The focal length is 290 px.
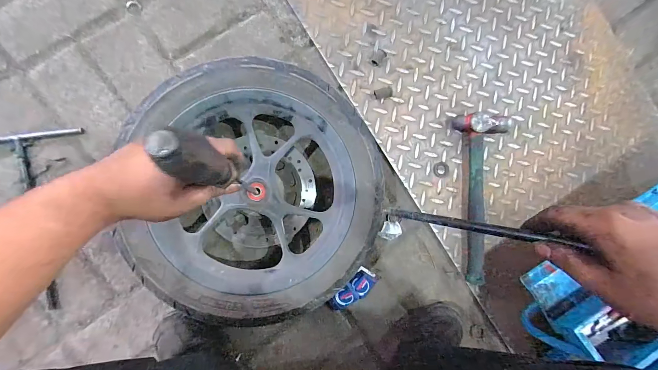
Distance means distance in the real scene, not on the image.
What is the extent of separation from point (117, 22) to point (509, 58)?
30.11 inches

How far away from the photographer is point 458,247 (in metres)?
0.59

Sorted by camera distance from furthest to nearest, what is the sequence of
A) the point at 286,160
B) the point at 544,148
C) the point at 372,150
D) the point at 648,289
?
the point at 544,148
the point at 286,160
the point at 372,150
the point at 648,289

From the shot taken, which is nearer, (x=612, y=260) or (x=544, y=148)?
(x=612, y=260)

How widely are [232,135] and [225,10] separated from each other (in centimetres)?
23.4

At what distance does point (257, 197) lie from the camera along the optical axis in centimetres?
47.3

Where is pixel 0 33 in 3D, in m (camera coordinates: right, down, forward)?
(-0.563, -0.260, 0.489)

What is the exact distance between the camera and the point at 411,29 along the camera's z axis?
0.57 metres

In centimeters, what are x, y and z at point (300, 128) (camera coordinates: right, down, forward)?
(-5.1, -9.9, 50.2)

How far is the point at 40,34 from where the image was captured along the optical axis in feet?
1.62

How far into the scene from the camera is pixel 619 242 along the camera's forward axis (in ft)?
0.67

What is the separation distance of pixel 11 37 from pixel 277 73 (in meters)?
0.47

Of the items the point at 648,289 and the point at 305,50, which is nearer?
the point at 648,289

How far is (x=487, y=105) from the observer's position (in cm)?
60.5

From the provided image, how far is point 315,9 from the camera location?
1.808 ft

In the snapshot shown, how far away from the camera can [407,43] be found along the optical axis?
22.75 inches

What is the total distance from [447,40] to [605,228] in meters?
0.50

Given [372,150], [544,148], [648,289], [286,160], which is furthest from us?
[544,148]

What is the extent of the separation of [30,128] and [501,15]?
930 millimetres

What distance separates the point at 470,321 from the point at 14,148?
927mm

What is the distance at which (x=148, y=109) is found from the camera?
1.368ft

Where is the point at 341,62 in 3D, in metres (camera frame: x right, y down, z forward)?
(0.025, -0.240, 0.560)

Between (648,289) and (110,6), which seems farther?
(110,6)
